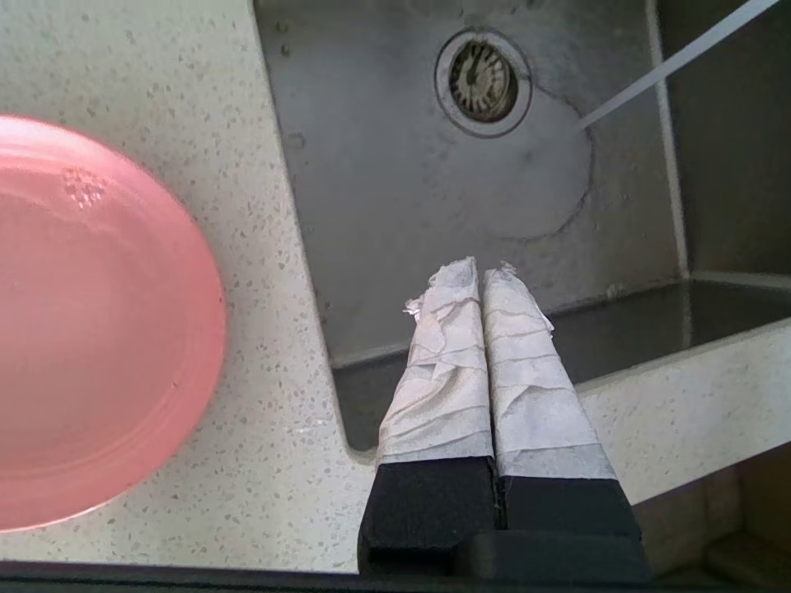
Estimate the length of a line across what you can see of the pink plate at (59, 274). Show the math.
Real size ≈ 19.0 cm
Edge pixels: (59, 128), (59, 520)
Size in the image = 520 − 128 = 392 px
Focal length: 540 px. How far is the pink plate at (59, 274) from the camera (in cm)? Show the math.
Distance from the camera = focal length × real size / size in the image = 540 × 19.0 / 392 = 26.2 cm
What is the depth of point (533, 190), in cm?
61.9
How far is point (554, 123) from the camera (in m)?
0.626
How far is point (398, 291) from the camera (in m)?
0.573
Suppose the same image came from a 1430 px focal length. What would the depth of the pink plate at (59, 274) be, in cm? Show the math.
Distance from the camera = focal length × real size / size in the image = 1430 × 19.0 / 392 = 69.3 cm
